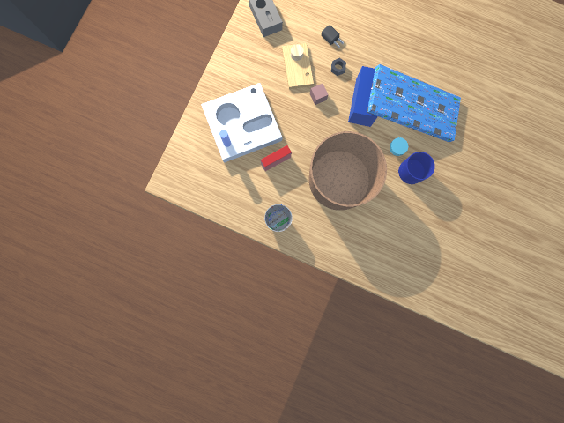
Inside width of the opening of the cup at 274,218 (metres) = 0.06
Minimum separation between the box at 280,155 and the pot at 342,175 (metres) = 0.05
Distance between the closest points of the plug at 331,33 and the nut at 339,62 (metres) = 0.03
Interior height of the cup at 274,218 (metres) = 0.05
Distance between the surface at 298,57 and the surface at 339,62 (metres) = 0.10
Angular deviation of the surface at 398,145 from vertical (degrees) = 90
